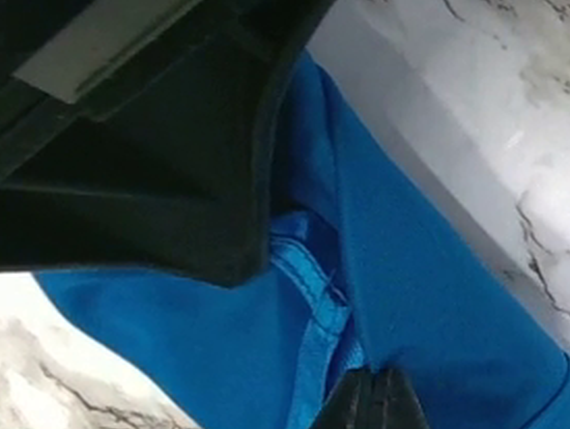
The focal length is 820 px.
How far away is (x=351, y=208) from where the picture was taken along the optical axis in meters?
0.149

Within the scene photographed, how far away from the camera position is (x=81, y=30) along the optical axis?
8.7 centimetres

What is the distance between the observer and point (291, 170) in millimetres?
172

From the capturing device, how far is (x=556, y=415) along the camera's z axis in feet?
0.469

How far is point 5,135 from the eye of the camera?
10.3cm

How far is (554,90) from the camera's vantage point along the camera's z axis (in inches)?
6.33

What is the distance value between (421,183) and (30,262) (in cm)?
8.2

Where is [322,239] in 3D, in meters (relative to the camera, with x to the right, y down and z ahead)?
(0.008, 0.005, 0.173)

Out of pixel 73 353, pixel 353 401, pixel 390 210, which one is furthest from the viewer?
pixel 73 353

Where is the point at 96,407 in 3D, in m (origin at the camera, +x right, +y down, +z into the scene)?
(-0.053, 0.055, 0.239)

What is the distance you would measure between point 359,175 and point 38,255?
2.27 inches

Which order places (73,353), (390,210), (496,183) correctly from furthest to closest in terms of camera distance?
(73,353) → (496,183) → (390,210)

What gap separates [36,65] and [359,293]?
0.234 feet

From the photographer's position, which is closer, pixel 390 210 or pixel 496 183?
pixel 390 210

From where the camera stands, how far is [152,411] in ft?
0.759

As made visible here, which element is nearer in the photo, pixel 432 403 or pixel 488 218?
pixel 432 403

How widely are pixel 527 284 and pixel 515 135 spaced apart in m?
0.034

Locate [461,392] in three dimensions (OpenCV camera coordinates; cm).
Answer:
(3.2, 3.2, 14.2)

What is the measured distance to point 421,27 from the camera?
16.8 centimetres

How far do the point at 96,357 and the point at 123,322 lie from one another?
1.34 inches

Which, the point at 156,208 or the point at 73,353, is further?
the point at 73,353

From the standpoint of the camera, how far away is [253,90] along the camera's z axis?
5.03 inches
